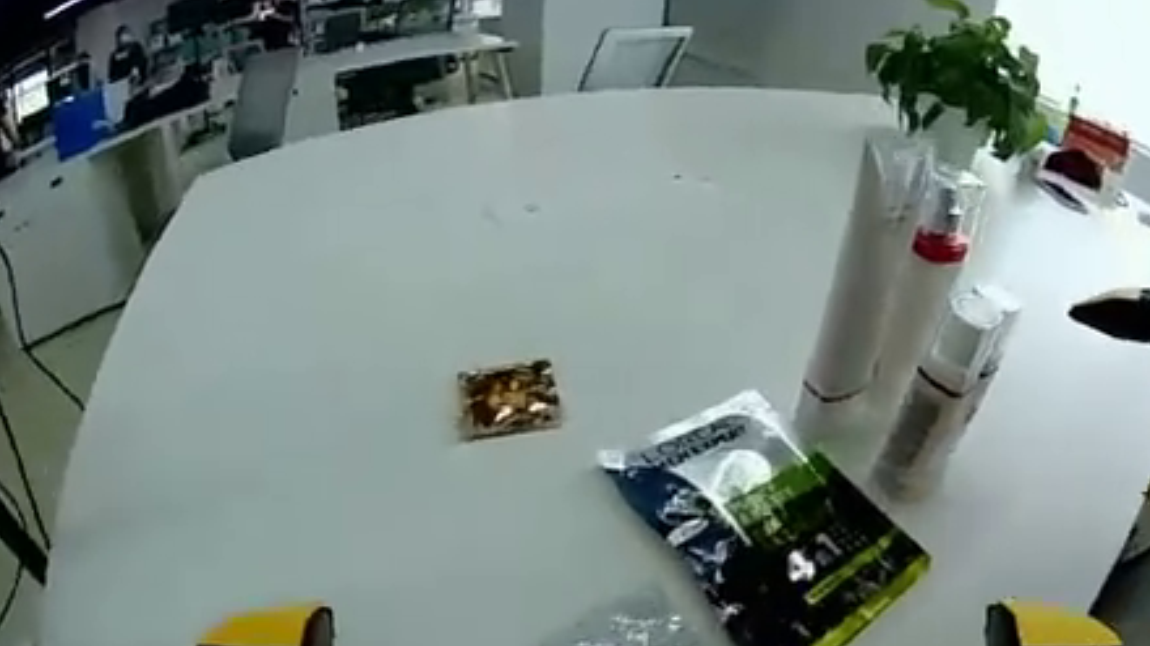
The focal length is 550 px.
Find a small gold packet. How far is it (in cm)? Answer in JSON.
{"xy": [503, 398], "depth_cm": 34.3}
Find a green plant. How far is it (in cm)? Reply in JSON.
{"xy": [963, 66], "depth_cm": 78.9}
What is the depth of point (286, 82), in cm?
140.6
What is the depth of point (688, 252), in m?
0.51
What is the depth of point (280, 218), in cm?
55.6
